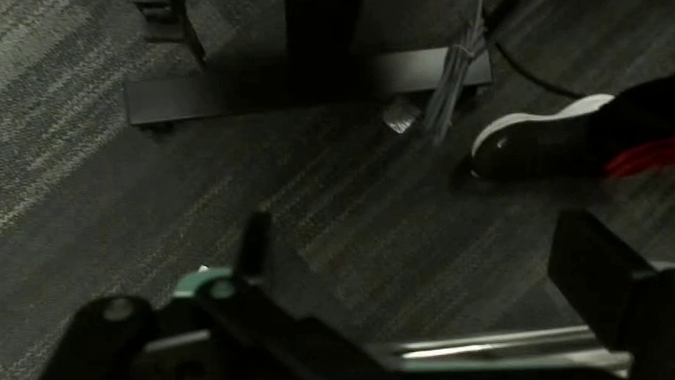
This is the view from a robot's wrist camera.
Q1. distance the spot at (x=381, y=334) and the spot at (x=583, y=180)
(Unit: inches)
A1. about 19.0 inches

Q2. How far do you reckon the spot at (x=112, y=115) is from the spot at (x=298, y=302) (inches)?
A2. about 18.9 inches

Q3. How far does the camera sit from the spot at (x=112, y=115) (inches)?
A3. about 40.4 inches

Q4. Find the depth of the spot at (x=298, y=302). (Unit: inches)
A4. about 39.7 inches

Q5. How far apart are the spot at (x=540, y=141) and the spot at (x=179, y=90) in real space, point to point (inches)?
A5. about 24.8 inches

Q6. Quick one: depth of the spot at (x=381, y=334) (inches)?
A6. about 39.6 inches

